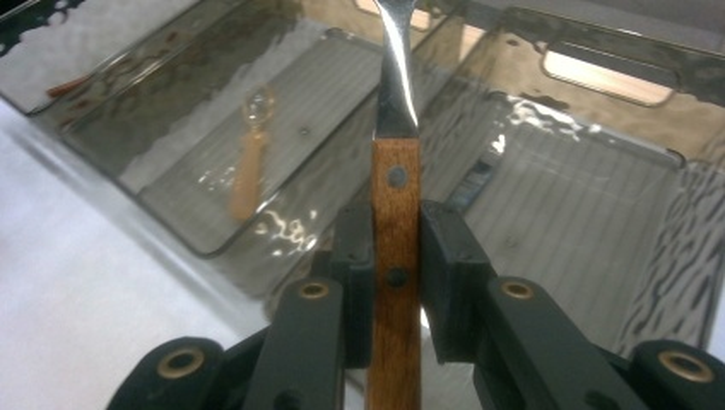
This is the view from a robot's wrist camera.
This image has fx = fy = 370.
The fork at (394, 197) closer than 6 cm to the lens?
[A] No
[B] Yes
A

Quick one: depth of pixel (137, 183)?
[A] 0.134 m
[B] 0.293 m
B

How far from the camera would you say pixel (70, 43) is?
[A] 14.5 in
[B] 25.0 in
A

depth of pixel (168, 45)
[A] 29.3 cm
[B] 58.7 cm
A

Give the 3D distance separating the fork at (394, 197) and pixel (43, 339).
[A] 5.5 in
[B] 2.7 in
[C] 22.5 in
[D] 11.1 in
D

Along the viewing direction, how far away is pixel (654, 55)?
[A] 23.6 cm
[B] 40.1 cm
A

